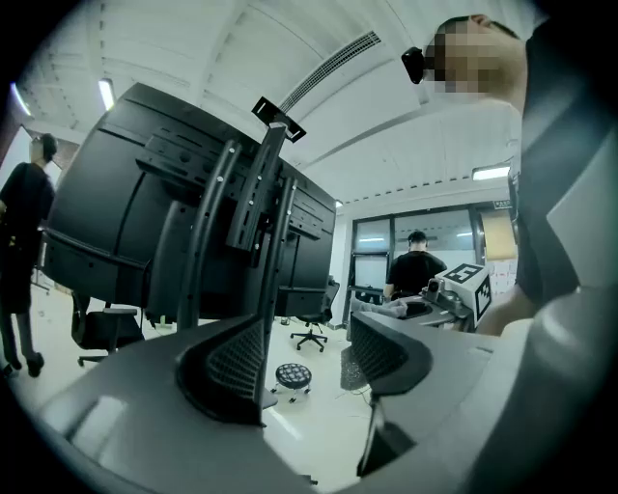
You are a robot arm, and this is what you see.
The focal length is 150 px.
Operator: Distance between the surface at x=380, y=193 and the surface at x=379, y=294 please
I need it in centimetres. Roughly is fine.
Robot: approx. 216 cm
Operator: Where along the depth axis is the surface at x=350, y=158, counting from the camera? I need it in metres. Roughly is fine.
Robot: approx. 2.02 m
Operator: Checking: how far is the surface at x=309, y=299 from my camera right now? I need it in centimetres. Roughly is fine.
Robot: approx. 66 cm
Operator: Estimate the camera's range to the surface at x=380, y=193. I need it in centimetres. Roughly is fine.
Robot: approx. 282 cm
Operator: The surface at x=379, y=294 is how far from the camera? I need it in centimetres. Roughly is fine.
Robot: approx. 283 cm
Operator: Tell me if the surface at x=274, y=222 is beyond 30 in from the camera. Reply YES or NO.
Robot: NO
